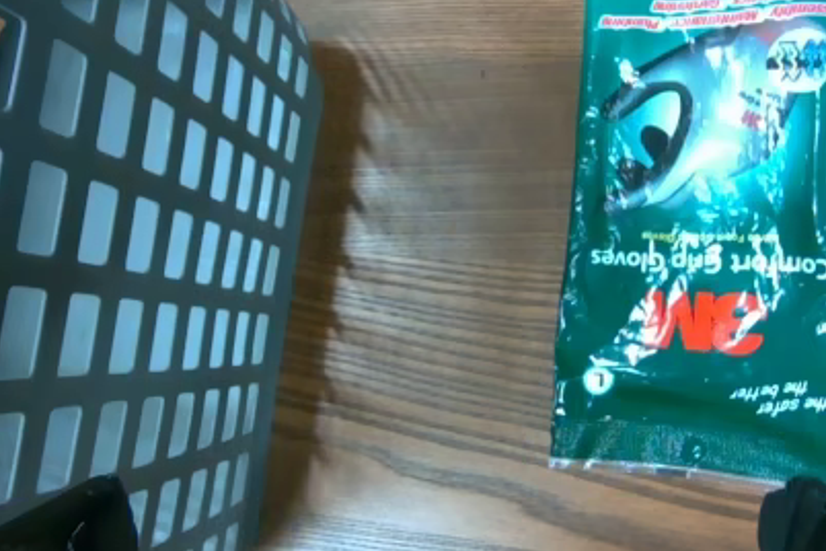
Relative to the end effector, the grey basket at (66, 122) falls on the left.
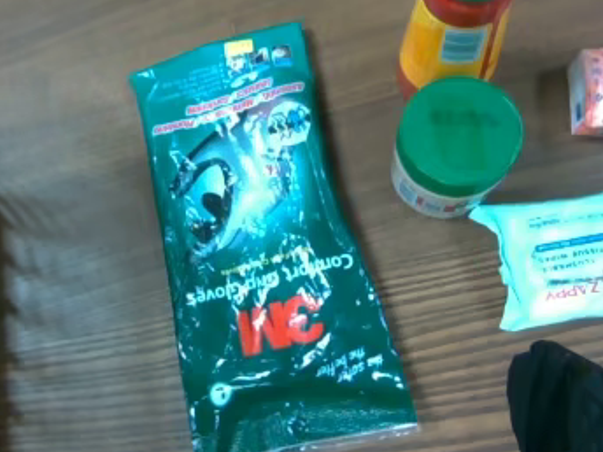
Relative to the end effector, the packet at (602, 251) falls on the right.
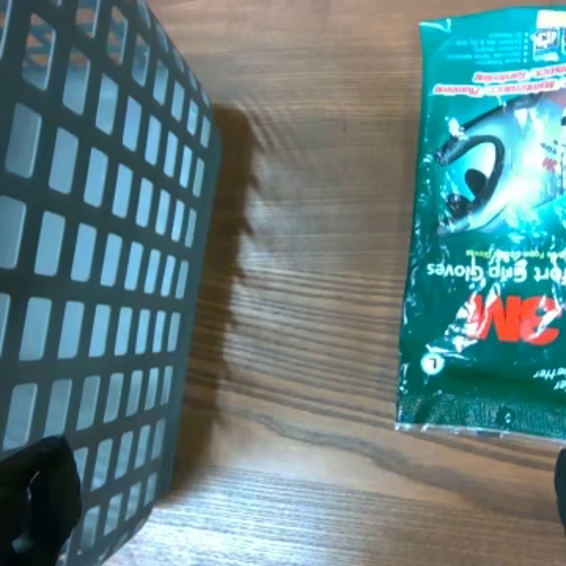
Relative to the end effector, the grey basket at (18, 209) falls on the left.
